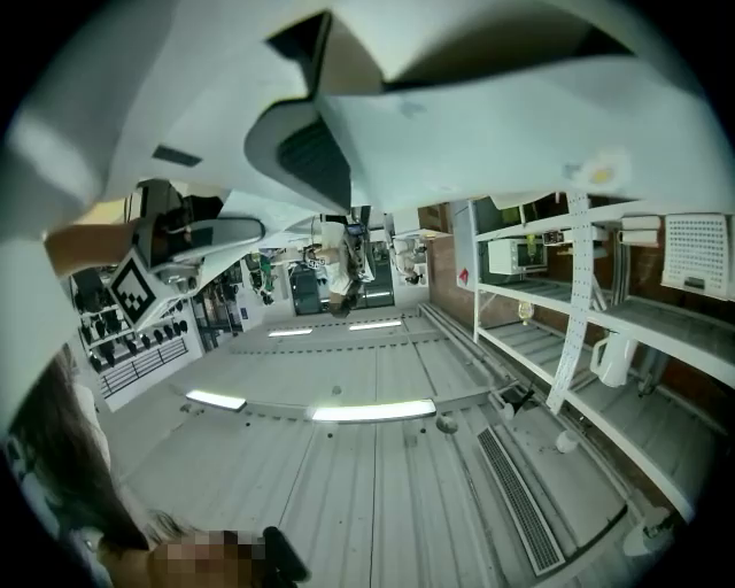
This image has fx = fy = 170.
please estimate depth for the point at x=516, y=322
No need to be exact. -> 5 ft.
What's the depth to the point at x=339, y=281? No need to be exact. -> 4 ft.
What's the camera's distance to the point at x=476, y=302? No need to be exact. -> 5 ft.
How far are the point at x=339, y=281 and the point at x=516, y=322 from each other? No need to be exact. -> 6 ft.
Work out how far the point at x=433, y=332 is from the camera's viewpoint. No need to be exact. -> 12 ft.
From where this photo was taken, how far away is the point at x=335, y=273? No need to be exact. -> 4 ft.
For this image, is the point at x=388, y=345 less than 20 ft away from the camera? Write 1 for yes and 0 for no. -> 1
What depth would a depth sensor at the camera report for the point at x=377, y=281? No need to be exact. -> 16 ft.
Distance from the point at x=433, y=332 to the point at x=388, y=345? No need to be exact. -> 3 ft.
